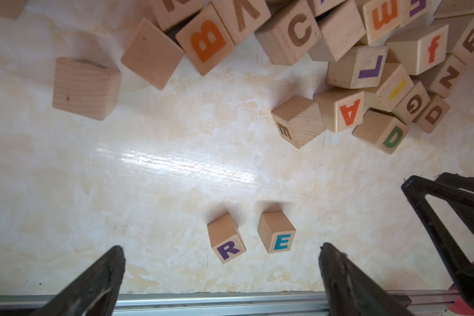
the light-wood letter block located at x=226, y=242 separation from fingertips: 108 millimetres.
